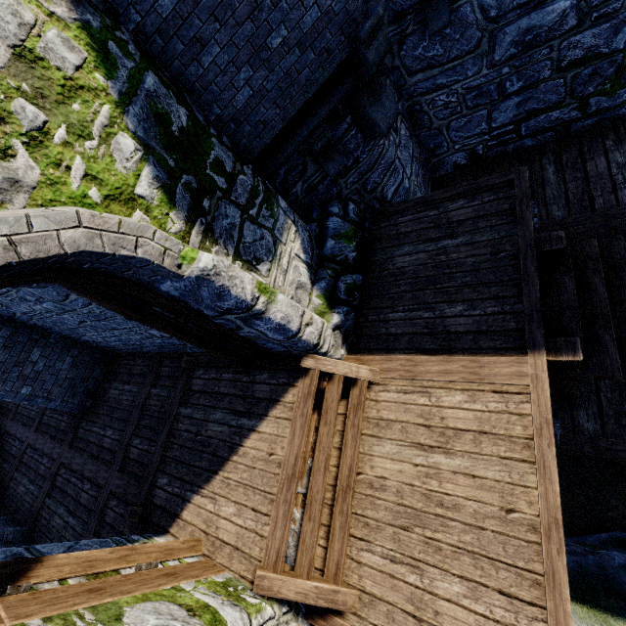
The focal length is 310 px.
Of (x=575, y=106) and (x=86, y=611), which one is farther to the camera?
(x=575, y=106)

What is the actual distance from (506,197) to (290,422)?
14.5 ft

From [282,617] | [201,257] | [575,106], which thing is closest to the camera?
[201,257]

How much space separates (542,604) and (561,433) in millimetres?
2648

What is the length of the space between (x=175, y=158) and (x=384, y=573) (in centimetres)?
481

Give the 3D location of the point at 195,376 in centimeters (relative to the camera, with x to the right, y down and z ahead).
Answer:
(-220, 118, 585)

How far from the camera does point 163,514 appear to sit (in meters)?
4.80

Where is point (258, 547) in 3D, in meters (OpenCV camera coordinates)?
(-0.65, 2.80, 3.74)

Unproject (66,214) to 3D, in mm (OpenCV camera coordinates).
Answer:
(-1703, -678, 2158)

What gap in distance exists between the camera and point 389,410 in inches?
162

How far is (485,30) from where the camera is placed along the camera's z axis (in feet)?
17.1

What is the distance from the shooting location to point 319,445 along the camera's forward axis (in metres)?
4.06

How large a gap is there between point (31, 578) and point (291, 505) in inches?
95.5

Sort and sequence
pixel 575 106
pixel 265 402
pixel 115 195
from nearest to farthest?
pixel 115 195 < pixel 265 402 < pixel 575 106

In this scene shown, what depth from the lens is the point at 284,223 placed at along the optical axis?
4.30 metres

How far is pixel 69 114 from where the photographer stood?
2.33 m

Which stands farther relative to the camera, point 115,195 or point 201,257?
point 201,257

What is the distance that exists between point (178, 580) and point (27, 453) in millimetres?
10032

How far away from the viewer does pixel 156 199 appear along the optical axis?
9.27 ft

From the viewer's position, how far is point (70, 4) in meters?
2.39

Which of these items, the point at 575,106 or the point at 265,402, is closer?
the point at 265,402

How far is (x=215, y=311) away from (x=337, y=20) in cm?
361

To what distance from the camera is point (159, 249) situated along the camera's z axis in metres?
2.70
